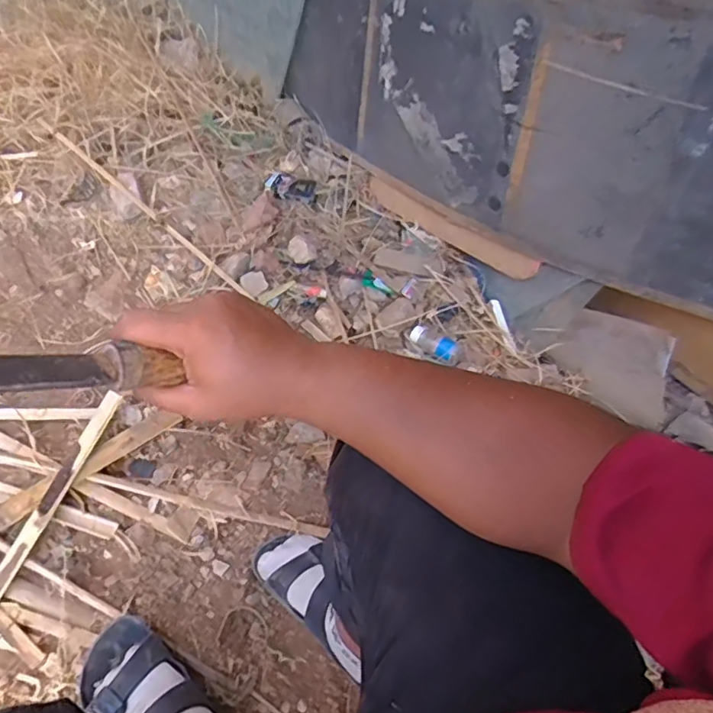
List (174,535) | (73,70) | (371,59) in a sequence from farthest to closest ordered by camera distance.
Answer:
(73,70)
(371,59)
(174,535)

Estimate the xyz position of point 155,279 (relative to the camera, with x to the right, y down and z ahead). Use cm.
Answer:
(-40.8, -15.6, 112.3)

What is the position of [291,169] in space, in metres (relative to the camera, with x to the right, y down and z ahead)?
(-0.146, -0.416, 1.227)

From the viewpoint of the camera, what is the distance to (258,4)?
1.347 meters

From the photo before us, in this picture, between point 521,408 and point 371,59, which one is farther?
point 371,59

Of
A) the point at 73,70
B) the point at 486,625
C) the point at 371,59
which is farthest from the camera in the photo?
the point at 73,70

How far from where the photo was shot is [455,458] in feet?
1.183

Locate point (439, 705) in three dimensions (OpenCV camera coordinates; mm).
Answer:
(59, 250, 401)

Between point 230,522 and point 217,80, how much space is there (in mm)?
1179

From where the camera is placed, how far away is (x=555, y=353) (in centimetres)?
101.3

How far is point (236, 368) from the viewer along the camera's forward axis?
364mm

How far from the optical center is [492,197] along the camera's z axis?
38.19 inches

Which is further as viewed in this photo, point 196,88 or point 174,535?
point 196,88

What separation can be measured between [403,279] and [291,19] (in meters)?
0.712

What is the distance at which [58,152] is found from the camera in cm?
128.1

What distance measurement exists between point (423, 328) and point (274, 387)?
69.2 cm

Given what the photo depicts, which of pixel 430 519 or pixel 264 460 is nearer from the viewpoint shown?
pixel 430 519

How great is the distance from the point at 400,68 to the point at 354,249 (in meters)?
0.349

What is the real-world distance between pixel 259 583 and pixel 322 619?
0.404 feet

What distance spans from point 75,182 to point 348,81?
661 millimetres

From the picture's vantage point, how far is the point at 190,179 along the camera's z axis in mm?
1256

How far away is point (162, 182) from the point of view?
1.266m

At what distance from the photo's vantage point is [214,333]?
0.353 meters
